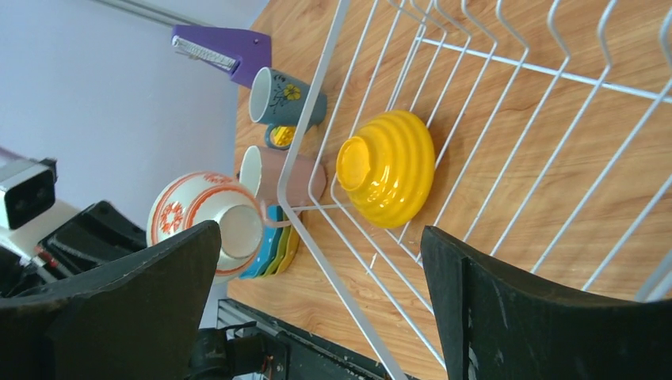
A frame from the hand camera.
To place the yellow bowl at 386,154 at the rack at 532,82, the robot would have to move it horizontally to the right in the image.
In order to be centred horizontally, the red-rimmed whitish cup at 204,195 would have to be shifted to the right.
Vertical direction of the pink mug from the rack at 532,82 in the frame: down
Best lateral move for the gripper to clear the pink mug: right.
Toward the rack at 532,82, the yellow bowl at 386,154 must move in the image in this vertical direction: up.
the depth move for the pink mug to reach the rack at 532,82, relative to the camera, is closer
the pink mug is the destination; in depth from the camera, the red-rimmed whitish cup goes farther
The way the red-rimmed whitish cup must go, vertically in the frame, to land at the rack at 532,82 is up.
